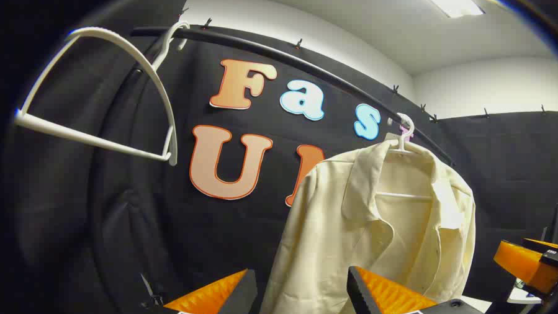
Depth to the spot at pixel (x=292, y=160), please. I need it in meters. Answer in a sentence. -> The camera is separated from the spot at pixel (x=292, y=160) by 0.881 meters.
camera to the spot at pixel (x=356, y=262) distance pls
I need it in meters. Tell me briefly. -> The depth of the spot at pixel (x=356, y=262) is 0.311 meters.
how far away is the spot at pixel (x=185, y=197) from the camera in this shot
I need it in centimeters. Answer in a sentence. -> Along the camera's viewing axis, the spot at pixel (x=185, y=197) is 75.4 centimeters out.
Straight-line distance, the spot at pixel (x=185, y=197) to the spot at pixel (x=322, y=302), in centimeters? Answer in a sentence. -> As the crow flies, the spot at pixel (x=185, y=197) to the spot at pixel (x=322, y=302) is 68.3 centimeters.
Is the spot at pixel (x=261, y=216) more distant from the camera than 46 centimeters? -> Yes
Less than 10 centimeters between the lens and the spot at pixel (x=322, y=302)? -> No
